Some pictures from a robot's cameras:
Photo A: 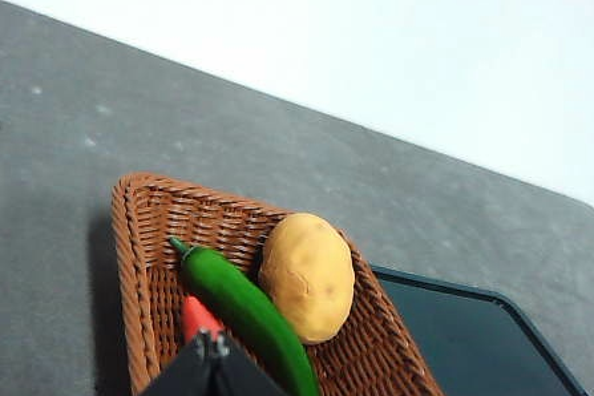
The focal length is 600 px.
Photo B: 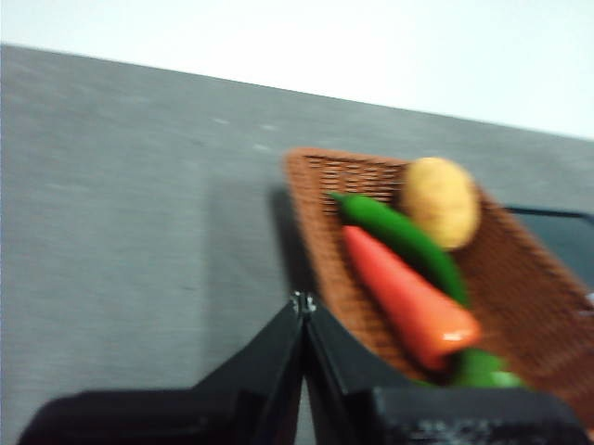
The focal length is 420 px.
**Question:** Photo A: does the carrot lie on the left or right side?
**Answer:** left

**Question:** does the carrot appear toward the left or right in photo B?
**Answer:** right

